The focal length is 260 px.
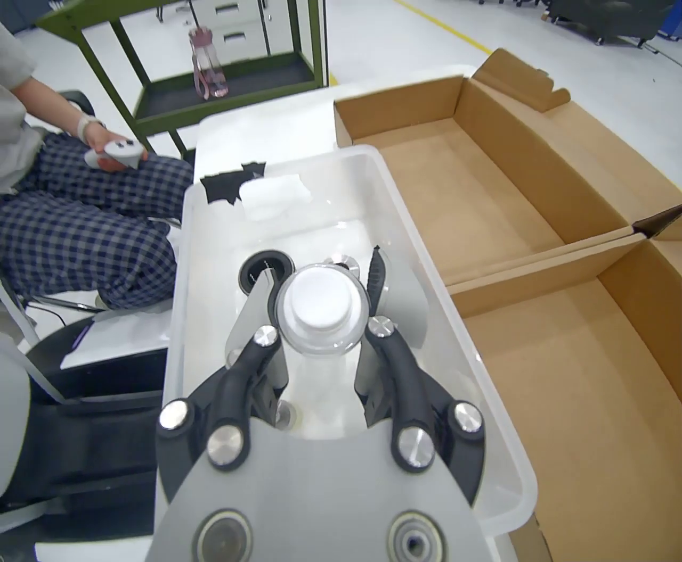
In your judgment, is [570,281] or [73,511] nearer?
[570,281]

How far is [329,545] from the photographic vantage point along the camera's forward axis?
43 mm

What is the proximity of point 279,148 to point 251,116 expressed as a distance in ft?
0.434

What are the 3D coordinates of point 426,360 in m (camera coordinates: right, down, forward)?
(0.085, 0.079, 0.222)

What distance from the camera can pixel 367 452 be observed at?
0.057 meters

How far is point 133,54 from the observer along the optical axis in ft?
2.808

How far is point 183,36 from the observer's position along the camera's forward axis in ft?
8.506

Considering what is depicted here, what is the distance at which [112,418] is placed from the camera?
497 millimetres

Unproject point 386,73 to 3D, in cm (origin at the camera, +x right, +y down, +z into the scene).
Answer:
(43.4, -149.7, 185.7)

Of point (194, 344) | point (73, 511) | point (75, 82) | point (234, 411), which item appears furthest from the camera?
point (75, 82)

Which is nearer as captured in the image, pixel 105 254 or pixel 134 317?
pixel 105 254

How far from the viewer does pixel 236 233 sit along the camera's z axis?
0.313 m

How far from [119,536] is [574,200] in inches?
31.47

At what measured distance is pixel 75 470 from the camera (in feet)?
1.403

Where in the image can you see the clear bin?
(404,212)

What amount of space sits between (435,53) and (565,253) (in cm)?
265.6

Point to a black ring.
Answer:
(251, 266)

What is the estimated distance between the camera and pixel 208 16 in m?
1.417

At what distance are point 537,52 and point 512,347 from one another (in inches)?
121.92
